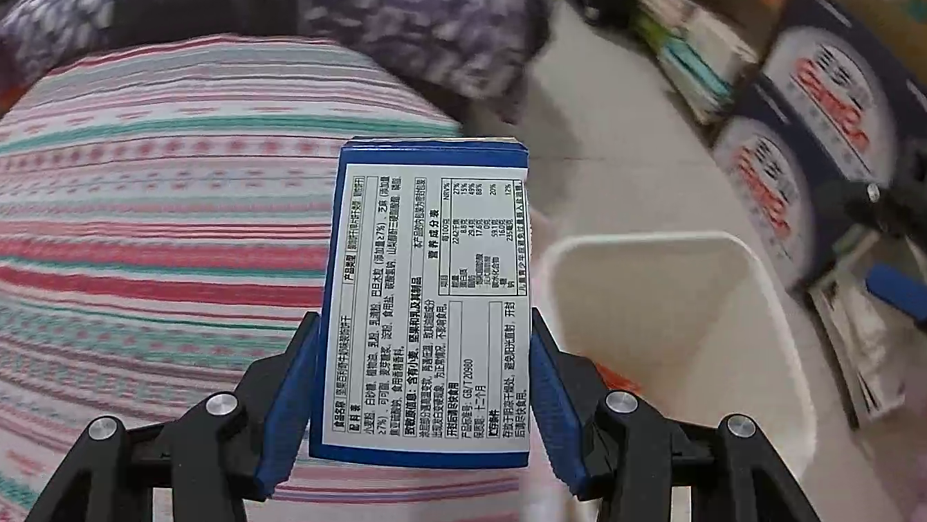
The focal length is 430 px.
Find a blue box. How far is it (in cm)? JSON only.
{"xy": [427, 305], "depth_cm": 10.8}
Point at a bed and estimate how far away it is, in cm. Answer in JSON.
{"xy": [120, 242], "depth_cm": 25.3}
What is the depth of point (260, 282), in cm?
24.8
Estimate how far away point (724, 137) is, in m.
0.74
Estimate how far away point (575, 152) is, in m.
0.75
